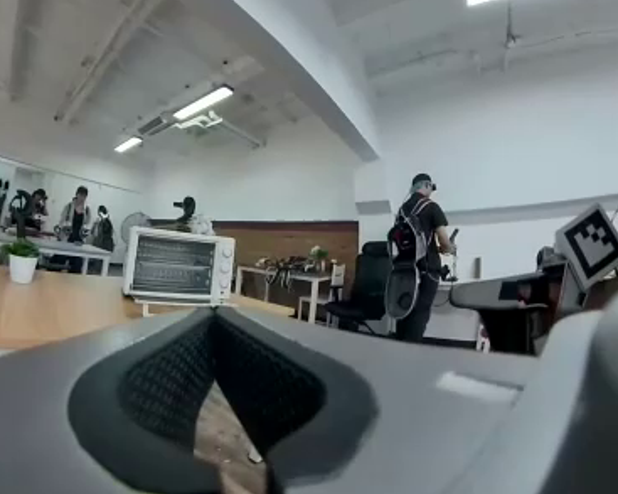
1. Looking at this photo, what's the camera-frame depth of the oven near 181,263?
About 36.2 in
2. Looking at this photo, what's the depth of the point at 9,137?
About 97.3 in
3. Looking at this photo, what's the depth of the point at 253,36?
About 43.4 in
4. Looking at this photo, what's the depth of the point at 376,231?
About 131.1 in
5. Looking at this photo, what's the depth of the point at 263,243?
About 168.6 in
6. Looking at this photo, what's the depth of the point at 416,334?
About 96.3 in
